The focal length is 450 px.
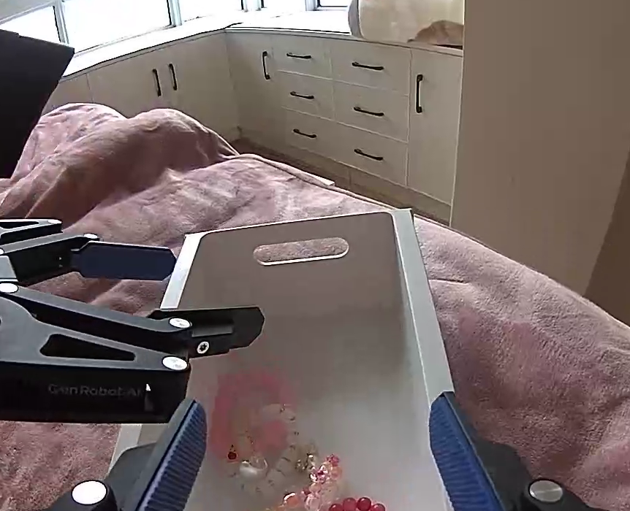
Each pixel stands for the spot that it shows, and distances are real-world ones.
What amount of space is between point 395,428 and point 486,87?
765mm

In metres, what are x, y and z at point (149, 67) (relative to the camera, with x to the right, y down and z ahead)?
(-0.727, -0.841, 1.771)

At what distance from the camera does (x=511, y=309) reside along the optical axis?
375mm

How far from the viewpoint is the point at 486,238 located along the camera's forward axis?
1017 millimetres

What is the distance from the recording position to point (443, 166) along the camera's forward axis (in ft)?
4.638

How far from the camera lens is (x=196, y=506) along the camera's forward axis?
26.7 cm

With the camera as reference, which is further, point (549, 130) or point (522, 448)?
point (549, 130)

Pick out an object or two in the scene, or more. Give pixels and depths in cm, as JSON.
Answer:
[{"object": "mauve blanket", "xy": [577, 357], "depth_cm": 32.6}]

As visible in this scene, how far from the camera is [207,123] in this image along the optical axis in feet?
6.855

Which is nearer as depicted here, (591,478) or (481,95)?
(591,478)

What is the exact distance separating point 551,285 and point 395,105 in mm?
1179

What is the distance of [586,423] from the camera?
0.279m

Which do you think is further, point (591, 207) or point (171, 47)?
point (171, 47)

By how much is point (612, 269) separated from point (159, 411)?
951mm

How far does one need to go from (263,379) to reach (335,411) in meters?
0.068

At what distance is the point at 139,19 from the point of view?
7.247 feet

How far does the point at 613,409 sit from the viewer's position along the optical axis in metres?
0.285

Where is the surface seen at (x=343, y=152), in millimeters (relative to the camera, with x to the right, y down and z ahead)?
(113, -411, 1750)
